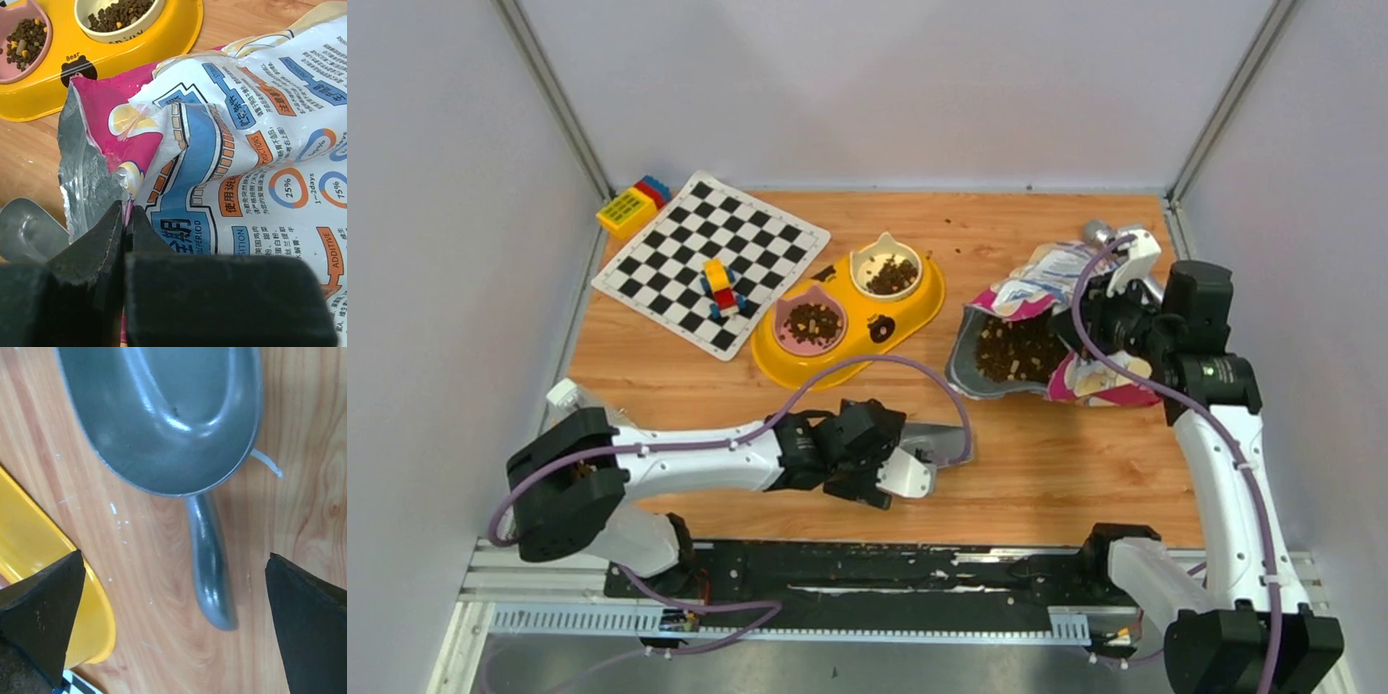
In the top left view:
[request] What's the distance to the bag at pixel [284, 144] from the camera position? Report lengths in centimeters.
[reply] 17.5 cm.
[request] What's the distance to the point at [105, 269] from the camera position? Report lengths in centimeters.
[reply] 7.2 cm.
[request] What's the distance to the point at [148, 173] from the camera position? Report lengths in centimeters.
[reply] 14.6 cm.
